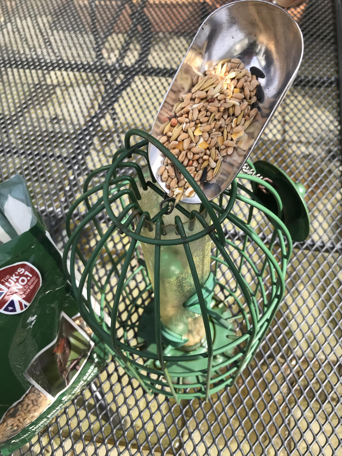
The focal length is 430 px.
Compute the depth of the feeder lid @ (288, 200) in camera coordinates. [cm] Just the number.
40.2
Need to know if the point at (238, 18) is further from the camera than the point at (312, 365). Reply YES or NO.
NO
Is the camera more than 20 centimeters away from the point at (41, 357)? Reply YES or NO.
YES
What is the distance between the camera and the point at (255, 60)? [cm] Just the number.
35.1
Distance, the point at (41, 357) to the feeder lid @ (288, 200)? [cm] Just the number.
25.9
